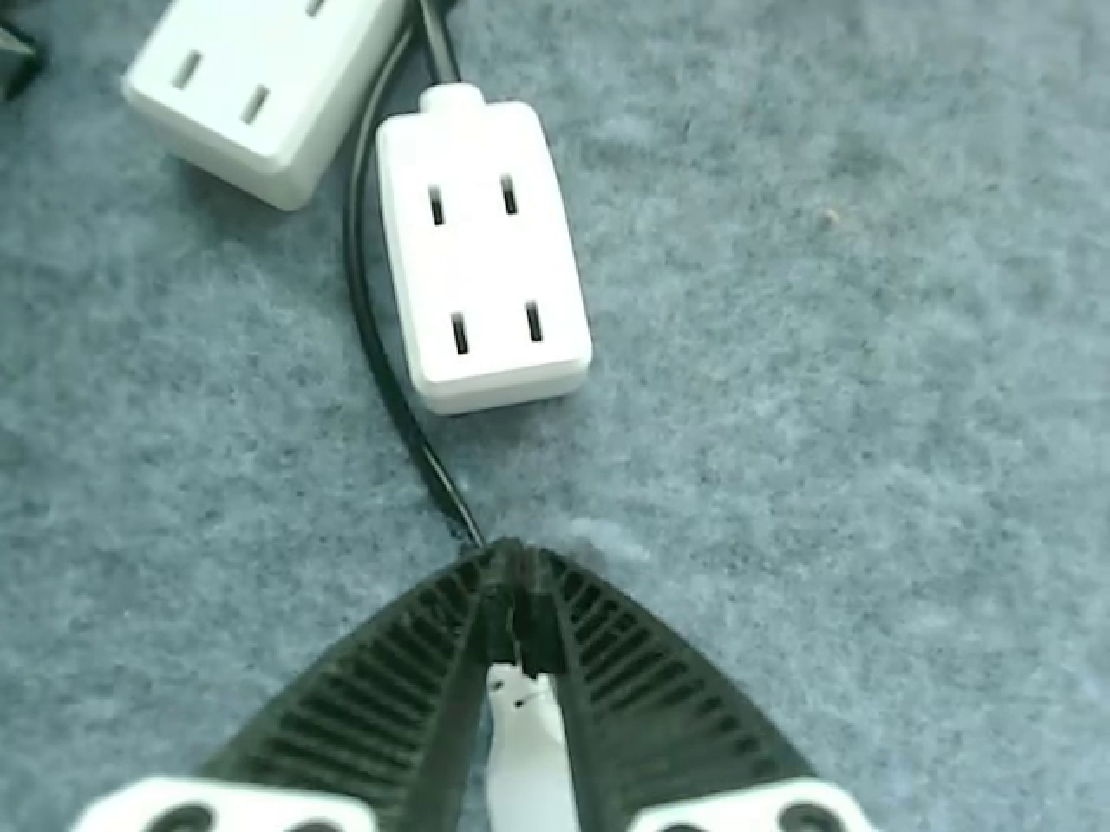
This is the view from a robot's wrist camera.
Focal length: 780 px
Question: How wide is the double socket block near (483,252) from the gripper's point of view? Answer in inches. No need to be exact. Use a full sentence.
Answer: The true width of the double socket block near (483,252) is 1 in.

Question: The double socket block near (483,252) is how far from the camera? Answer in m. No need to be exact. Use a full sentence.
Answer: The depth of the double socket block near (483,252) is 0.13 m.

